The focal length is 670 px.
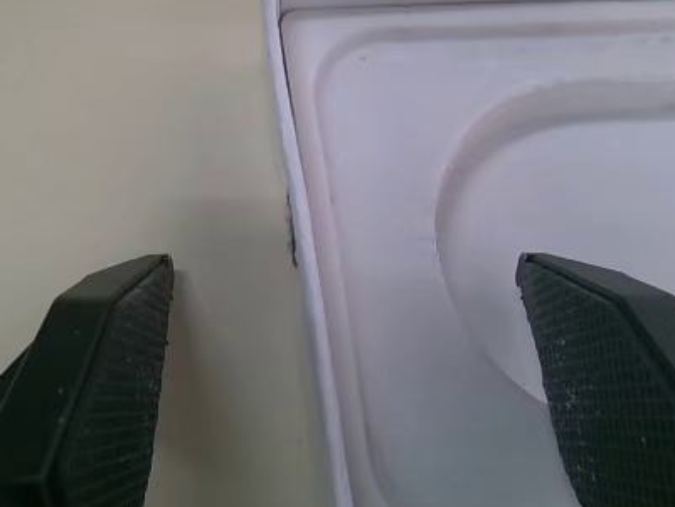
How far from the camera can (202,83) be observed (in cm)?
12.0

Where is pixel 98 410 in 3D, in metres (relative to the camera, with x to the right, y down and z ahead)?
(-0.024, 0.016, 0.065)

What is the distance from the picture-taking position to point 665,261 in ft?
0.41

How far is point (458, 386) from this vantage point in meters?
0.10

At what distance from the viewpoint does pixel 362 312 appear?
3.89 inches

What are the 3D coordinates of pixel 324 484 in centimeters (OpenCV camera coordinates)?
(-0.2, 3.3, 9.6)

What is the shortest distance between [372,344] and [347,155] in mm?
31

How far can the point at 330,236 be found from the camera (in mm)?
102

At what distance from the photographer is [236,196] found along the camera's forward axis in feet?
0.38

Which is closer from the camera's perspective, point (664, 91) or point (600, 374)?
point (600, 374)

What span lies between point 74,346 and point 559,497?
67 millimetres

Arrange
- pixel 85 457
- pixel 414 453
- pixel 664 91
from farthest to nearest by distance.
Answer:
pixel 664 91 > pixel 414 453 > pixel 85 457

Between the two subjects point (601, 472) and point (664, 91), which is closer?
point (601, 472)

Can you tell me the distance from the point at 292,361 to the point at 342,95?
44mm

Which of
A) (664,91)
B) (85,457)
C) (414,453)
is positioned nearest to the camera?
(85,457)

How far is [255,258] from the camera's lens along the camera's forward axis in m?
0.11

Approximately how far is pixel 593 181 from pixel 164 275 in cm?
8.4

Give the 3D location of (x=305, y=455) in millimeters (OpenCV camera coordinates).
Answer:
(-5, 31, 101)

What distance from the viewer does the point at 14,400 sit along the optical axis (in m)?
0.06

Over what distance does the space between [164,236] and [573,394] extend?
0.07 meters

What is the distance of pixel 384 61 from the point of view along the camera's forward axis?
11.3cm

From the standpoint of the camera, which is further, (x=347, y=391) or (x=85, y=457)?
(x=347, y=391)

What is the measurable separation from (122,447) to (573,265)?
6.2cm
